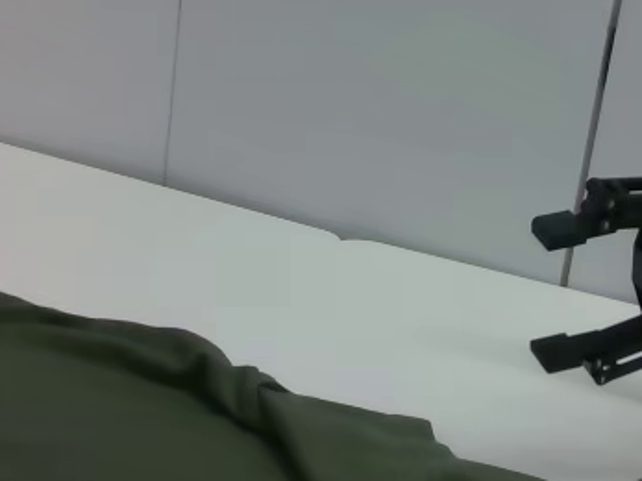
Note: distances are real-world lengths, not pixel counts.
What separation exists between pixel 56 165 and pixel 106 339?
0.457 m

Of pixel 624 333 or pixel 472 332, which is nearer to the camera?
pixel 624 333

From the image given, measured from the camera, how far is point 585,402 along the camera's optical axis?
2.154 feet

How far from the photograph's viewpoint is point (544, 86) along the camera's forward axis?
0.863 meters

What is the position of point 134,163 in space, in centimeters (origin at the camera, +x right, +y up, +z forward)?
(-17.5, 7.2, 105.2)

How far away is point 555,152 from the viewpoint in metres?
0.870

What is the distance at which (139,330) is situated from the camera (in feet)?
2.131

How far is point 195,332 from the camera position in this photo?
2.261ft

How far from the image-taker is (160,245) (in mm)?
853

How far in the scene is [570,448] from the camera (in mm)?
591

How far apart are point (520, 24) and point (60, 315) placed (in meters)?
0.420

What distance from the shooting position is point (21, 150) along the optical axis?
1088 millimetres

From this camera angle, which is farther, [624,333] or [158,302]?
[158,302]

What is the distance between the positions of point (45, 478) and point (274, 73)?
54.2 cm

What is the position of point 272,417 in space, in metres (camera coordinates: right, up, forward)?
(-0.024, -0.088, 0.561)

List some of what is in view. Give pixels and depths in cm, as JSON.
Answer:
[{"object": "shirt", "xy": [78, 478], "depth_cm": 49.3}]

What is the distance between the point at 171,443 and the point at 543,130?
45.2 centimetres

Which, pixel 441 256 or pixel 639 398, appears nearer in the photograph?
pixel 639 398
